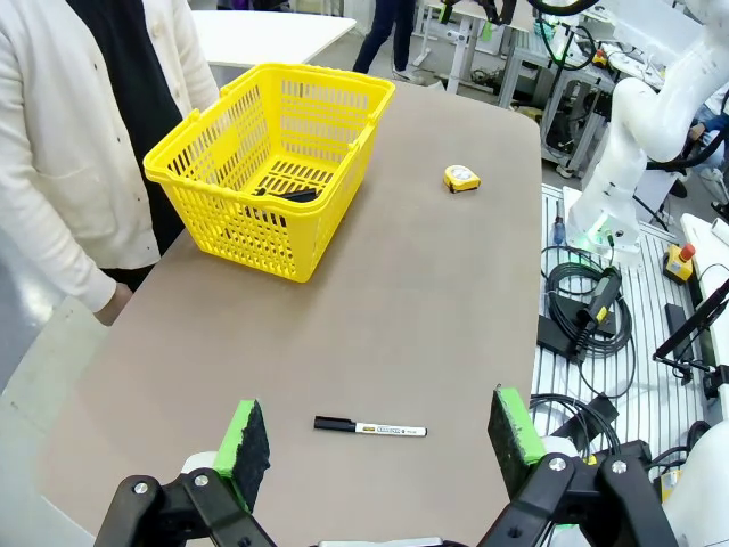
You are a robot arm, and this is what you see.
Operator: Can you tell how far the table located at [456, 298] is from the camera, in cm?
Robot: Close to 61.4cm.
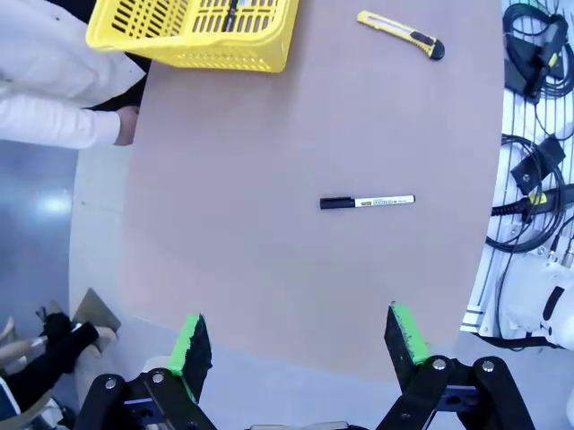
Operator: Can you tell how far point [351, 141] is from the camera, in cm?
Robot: Close to 45.5cm.
